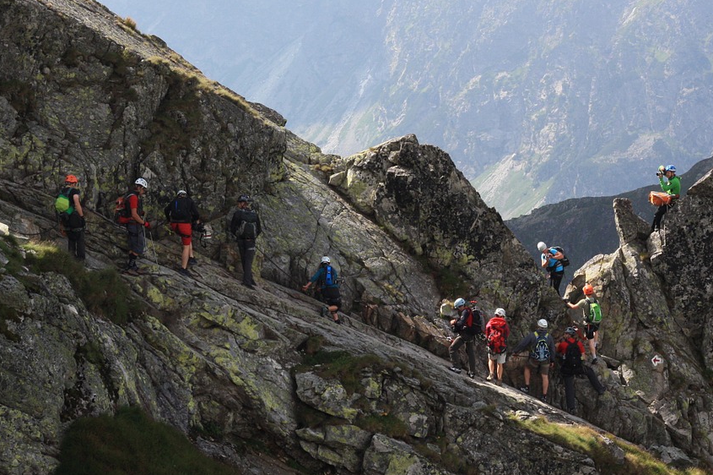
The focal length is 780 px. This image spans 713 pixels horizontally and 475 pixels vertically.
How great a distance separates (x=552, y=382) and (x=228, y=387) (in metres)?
19.0

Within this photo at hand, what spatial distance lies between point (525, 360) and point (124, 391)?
74.0 feet

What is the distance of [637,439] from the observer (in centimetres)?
3953

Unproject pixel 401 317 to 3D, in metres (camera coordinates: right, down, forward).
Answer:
(2.16, 3.85, 38.17)

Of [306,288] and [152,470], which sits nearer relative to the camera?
[152,470]

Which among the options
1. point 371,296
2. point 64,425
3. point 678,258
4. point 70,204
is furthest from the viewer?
point 678,258

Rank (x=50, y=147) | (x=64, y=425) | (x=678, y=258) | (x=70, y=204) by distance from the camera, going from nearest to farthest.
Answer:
(x=64, y=425), (x=70, y=204), (x=50, y=147), (x=678, y=258)

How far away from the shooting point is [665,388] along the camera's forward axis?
141 ft

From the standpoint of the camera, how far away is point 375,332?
119 ft

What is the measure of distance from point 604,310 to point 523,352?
8.06 m

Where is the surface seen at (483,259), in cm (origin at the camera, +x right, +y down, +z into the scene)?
(705, 117, 4341)

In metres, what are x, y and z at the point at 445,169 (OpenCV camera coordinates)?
(5.11, -3.90, 44.55)

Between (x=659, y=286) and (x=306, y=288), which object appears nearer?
(x=306, y=288)

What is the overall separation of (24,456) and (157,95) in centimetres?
2000

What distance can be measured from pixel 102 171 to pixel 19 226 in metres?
6.32

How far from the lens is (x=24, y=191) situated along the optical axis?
30551 millimetres

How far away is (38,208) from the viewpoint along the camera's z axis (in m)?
30.3

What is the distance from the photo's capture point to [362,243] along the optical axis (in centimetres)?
4030

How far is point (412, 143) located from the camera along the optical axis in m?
45.2

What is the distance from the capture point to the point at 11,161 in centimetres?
3113

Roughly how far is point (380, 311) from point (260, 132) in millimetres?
10655

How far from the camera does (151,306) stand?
90.3 feet

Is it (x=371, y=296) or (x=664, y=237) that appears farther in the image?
(x=664, y=237)
